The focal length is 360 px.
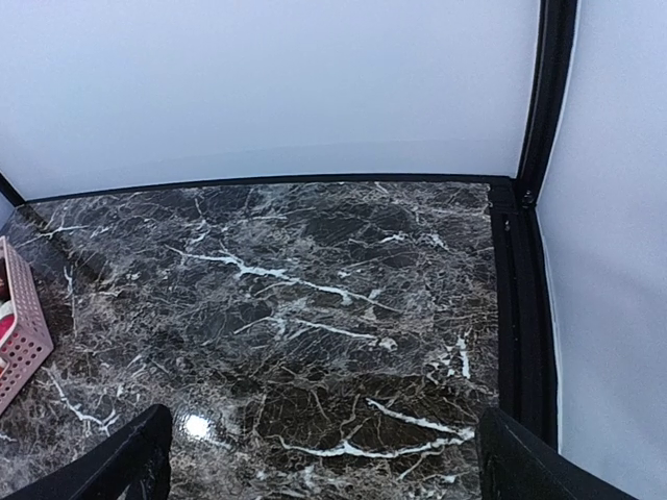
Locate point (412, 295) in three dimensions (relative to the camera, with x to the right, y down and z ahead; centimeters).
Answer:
(8.7, 4.4, 34.4)

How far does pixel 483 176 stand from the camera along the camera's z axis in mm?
430

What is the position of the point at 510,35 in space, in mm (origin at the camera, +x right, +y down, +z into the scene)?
(191, -221, 287)

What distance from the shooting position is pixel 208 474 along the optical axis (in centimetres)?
27.2

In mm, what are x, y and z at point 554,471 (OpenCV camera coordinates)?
(50, 48, 56)

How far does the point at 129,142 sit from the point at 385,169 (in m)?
0.417

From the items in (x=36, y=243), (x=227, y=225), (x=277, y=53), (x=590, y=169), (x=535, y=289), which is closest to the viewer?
(x=590, y=169)

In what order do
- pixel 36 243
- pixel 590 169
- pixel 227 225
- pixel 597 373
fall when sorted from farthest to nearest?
1. pixel 36 243
2. pixel 227 225
3. pixel 590 169
4. pixel 597 373

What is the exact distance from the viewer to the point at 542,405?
0.868 feet

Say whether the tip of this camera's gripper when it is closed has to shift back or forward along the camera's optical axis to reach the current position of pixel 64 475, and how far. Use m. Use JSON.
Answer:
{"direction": "back", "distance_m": 0.043}

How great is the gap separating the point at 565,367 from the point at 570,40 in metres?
0.315

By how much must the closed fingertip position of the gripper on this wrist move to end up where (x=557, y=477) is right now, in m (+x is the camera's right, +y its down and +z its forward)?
(0.049, -0.004, -0.040)

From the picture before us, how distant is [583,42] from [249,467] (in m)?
0.493

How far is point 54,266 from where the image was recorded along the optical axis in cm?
51.2

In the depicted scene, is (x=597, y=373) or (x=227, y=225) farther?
(x=227, y=225)

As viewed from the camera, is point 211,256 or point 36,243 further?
point 36,243

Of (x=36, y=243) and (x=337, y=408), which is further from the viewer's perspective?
(x=36, y=243)

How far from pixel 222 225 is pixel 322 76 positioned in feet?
0.757

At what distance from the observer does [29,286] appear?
0.448m

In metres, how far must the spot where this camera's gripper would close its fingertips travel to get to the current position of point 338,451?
0.211

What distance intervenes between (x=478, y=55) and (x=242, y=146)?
336mm

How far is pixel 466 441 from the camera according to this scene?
0.249 m

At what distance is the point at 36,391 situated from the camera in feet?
1.184

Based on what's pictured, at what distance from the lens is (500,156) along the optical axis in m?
0.406

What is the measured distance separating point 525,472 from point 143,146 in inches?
24.33

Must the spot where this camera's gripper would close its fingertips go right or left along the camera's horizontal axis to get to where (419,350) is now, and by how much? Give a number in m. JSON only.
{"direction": "right", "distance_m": 0.086}

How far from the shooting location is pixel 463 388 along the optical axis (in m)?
0.278
